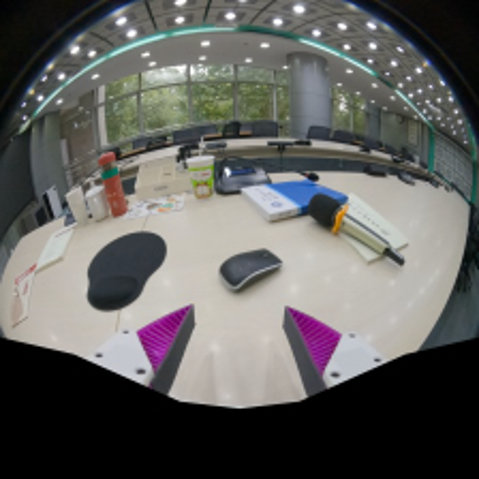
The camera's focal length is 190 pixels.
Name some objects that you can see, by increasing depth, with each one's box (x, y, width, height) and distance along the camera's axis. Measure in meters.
- black computer mouse: [220, 248, 62, 43]; 0.294 m
- black mouse pad: [88, 233, 79, 77]; 0.318 m
- black microphone: [308, 192, 96, 73]; 0.389 m
- blue and white book: [242, 180, 107, 42]; 0.496 m
- red bottle: [98, 152, 30, 64]; 0.505 m
- green and white cup: [186, 156, 28, 43]; 0.519 m
- black office chair: [222, 122, 20, 17]; 2.641 m
- black office chair: [252, 120, 26, 17]; 2.800 m
- black office chair: [364, 137, 19, 13]; 2.815 m
- black office chair: [306, 126, 25, 15]; 2.949 m
- black office chair: [331, 130, 22, 13]; 3.276 m
- black office chair: [133, 137, 19, 13]; 3.657 m

